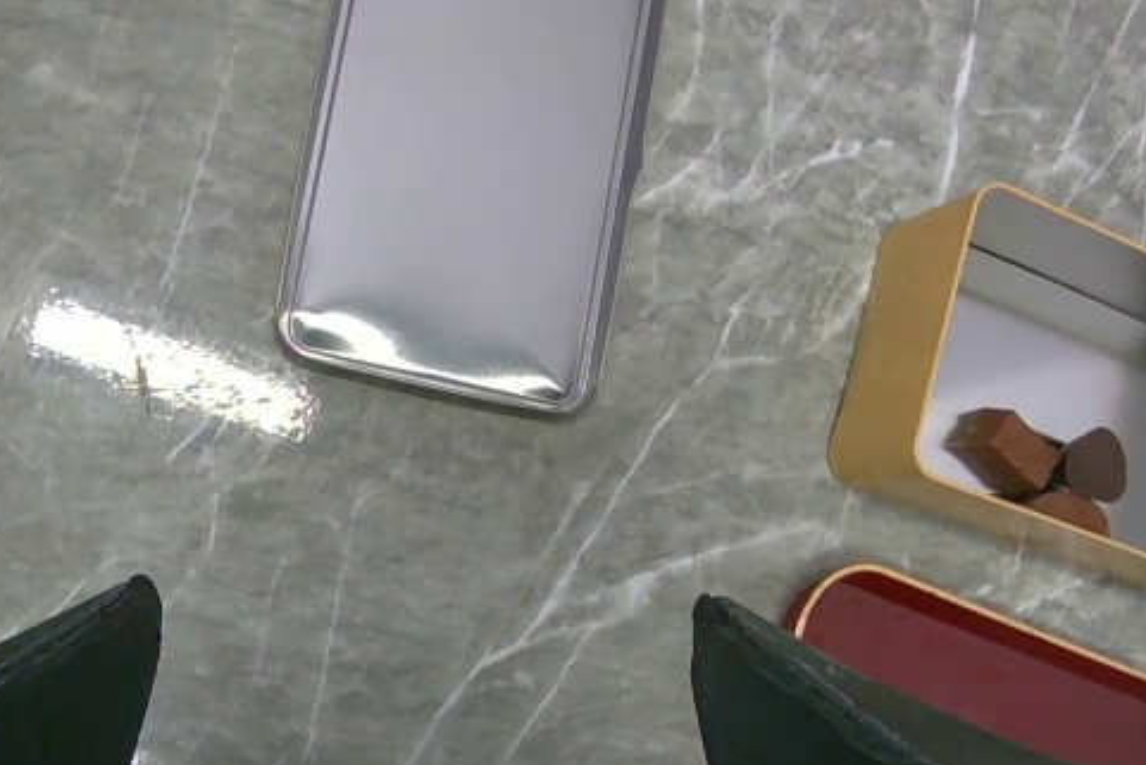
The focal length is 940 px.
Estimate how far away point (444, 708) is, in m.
0.339
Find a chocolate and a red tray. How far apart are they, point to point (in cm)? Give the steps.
Chocolate: pixel (1011, 456), depth ≈ 37.9 cm
Red tray: pixel (1063, 701), depth ≈ 40.4 cm
Difference across the image ≈ 11.3 cm
Depth difference = 40.4 - 37.9 = 2.5 cm
Total distance = √(difference across the image² + depth difference²) = √(11.3² + 2.5²) = 11.6 cm
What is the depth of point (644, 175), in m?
0.360
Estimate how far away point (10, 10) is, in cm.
30.6
